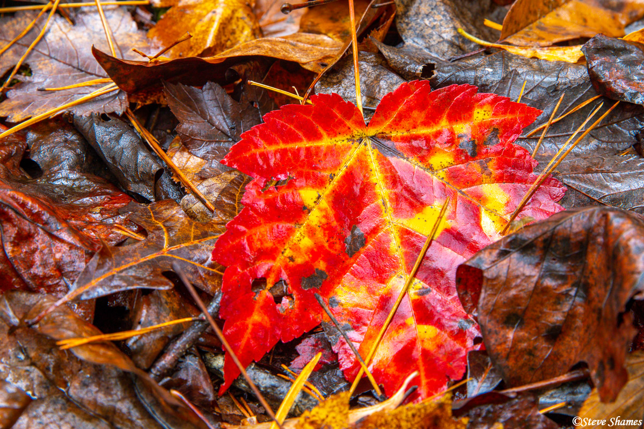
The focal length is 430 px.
Query: From this vantage point, how far off is the red maple leaf at pixel x=372, y=222? (Unit: inches)
Result: 4.4
Query: How far away does the spot at x=395, y=219 sit from the point where this was shot? (Unit: inches)
Result: 4.4
Query: Is the spot at x=244, y=115 more in the foreground than the spot at x=491, y=130?
Result: no
